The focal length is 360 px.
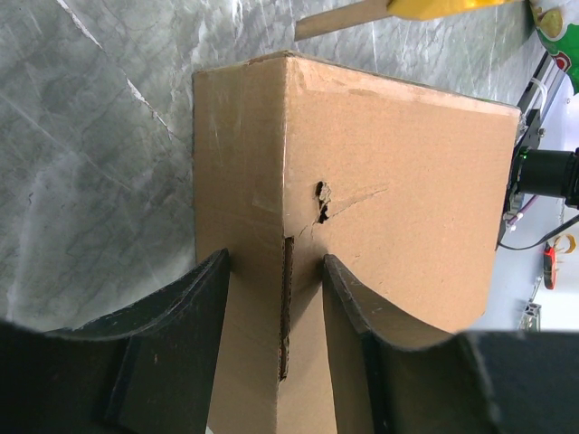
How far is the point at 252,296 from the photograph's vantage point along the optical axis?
0.467ft

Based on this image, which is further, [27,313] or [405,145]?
[405,145]

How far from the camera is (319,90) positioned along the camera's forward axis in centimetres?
12.5

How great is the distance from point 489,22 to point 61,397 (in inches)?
17.96

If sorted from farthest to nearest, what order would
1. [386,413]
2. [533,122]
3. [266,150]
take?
1. [533,122]
2. [266,150]
3. [386,413]

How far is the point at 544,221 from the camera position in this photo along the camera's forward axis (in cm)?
75.3

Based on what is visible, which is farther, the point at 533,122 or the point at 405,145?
the point at 533,122

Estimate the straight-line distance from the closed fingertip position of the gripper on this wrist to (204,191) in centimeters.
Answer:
4.5

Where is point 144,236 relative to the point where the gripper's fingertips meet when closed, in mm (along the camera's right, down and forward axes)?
(-57, -10, 5)

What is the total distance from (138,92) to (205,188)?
4.7cm

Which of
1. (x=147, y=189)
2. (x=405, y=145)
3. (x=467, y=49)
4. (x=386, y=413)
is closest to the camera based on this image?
(x=386, y=413)

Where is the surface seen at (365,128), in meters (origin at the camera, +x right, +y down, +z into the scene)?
(0.032, -0.038, 0.147)

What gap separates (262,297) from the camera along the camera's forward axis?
0.138 metres

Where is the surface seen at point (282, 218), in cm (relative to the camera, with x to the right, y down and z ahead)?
(-0.2, 0.0, 12.5)

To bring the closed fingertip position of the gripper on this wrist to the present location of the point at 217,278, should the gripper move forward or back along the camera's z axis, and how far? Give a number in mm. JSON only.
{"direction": "back", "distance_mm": 25}

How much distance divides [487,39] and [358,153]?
12.72 inches

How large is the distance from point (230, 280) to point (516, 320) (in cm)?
82.7

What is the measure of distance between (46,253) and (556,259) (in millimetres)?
1052

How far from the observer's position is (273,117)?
4.67 inches

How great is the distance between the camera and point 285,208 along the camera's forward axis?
12.5 centimetres

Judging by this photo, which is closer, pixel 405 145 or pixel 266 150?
pixel 266 150

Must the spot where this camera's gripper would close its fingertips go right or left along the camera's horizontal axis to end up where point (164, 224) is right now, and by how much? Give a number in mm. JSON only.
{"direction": "left", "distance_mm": 50}

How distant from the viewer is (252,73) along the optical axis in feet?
0.402

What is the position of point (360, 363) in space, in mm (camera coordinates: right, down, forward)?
(14, 27, 67)

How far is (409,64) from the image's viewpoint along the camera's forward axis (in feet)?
0.896

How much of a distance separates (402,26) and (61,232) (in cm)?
25.5

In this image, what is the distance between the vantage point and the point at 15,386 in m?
0.038
